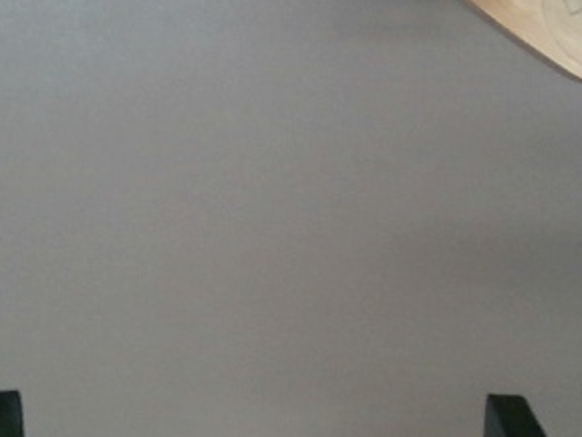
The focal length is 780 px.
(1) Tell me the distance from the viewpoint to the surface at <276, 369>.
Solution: 25.7 in
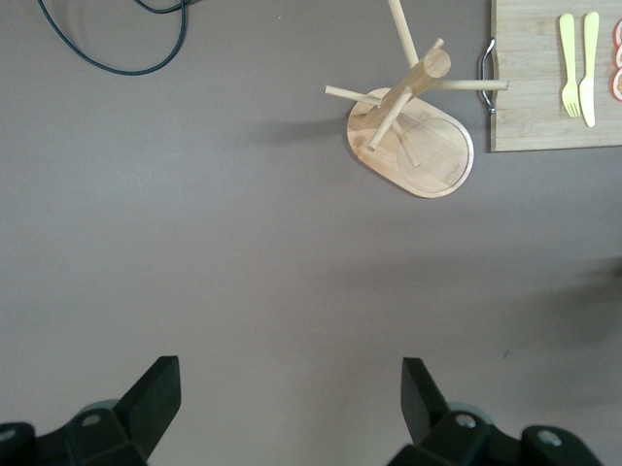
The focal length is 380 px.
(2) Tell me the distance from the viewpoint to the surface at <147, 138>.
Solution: 23.5 in
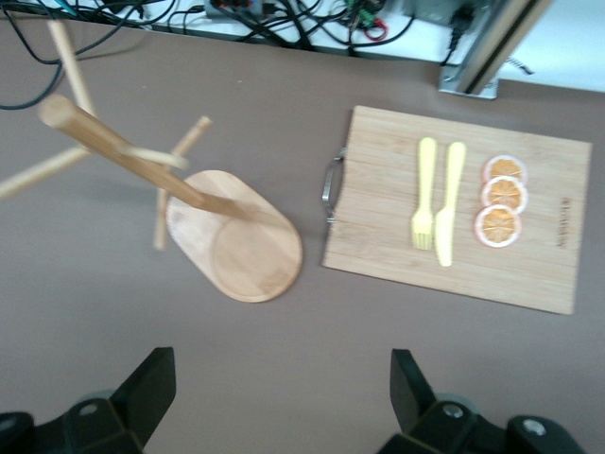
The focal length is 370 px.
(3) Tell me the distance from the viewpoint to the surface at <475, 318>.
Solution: 19.4 in
